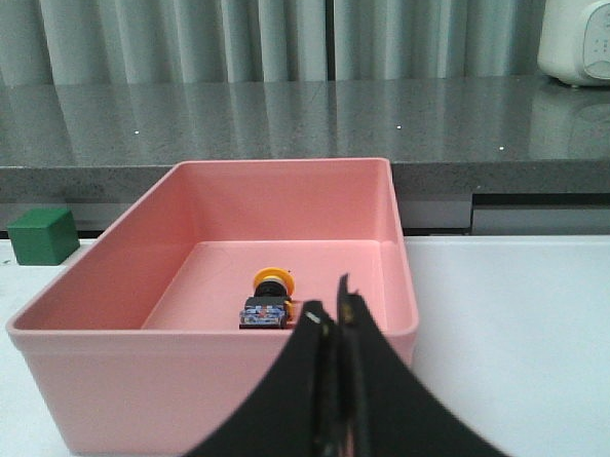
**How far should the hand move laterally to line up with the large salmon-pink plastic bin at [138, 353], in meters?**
0.110 m left

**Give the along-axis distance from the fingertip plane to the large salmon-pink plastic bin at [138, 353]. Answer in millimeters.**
141 mm

